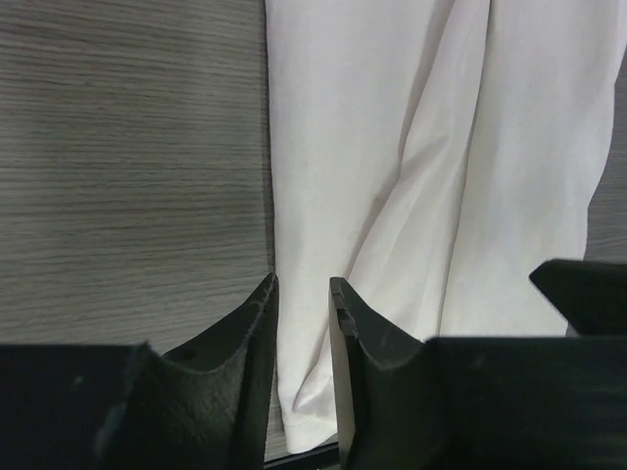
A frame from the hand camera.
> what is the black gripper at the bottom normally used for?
it's used for grabbing and holding things.
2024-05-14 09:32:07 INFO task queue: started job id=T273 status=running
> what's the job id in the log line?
T273
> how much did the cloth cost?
can't tell from the photo
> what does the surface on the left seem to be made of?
it looks like wood, or something with a wood-grain finish.
> Of the cream cloth at (x=392, y=147) and the spot at pixel (x=306, y=51), which has the smaller depth?
The spot at pixel (x=306, y=51)
